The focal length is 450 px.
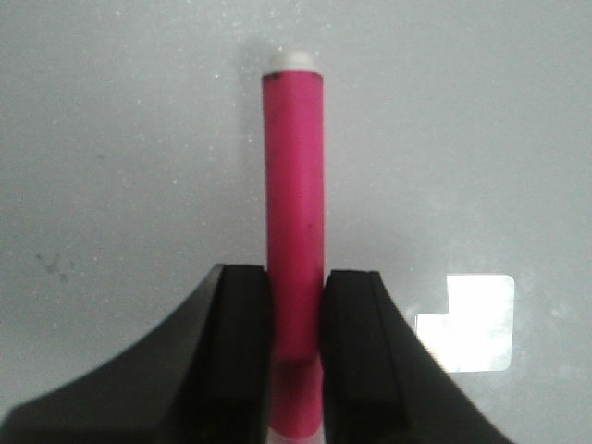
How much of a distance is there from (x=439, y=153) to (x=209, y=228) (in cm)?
7.1

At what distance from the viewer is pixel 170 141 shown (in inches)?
5.00

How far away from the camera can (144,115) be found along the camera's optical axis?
0.413ft

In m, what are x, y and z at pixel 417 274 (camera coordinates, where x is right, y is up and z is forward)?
(0.036, -0.022, 0.137)

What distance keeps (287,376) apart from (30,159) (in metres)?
0.090

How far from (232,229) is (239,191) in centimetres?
1.1

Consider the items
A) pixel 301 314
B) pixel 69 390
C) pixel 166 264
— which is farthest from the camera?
pixel 166 264

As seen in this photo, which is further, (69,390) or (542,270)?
(542,270)

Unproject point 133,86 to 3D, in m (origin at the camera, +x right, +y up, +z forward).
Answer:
(-0.045, 0.031, 0.125)

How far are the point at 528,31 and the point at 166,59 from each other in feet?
0.338

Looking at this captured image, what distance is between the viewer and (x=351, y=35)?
4.99 inches

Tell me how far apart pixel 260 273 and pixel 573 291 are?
0.101 metres

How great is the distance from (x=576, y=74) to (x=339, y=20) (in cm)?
7.2

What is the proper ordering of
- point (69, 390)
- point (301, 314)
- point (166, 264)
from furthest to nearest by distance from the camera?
point (166, 264) → point (301, 314) → point (69, 390)

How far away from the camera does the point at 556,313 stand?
143 mm

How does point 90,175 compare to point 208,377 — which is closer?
point 208,377

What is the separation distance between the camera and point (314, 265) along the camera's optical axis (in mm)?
109

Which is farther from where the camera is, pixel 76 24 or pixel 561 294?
pixel 561 294

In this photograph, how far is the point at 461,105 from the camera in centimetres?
13.3

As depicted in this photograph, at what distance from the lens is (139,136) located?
0.415ft

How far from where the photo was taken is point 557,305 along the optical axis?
14.3 centimetres

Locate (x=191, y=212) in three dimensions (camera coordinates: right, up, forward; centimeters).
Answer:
(-3.0, -0.3, 13.0)

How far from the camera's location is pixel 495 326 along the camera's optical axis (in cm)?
14.2
